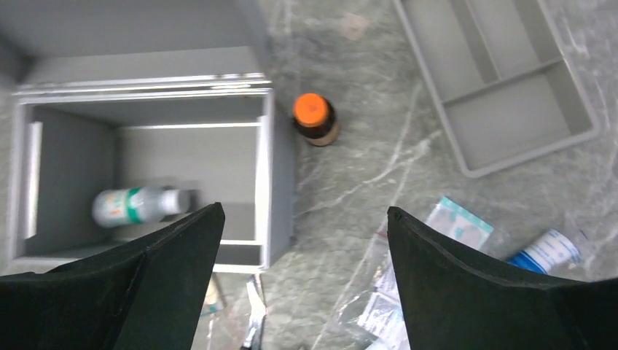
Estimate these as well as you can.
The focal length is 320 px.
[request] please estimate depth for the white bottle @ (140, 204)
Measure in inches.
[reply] approx. 14.1 inches
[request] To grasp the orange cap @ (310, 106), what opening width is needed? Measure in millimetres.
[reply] approx. 31 millimetres
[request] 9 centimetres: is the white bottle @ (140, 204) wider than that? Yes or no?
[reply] no
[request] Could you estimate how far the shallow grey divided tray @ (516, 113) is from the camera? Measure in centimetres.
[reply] approx. 36.0 centimetres
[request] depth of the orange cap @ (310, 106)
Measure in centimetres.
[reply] approx. 29.1 centimetres
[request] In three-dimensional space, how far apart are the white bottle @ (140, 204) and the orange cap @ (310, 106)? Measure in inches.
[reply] approx. 8.9 inches
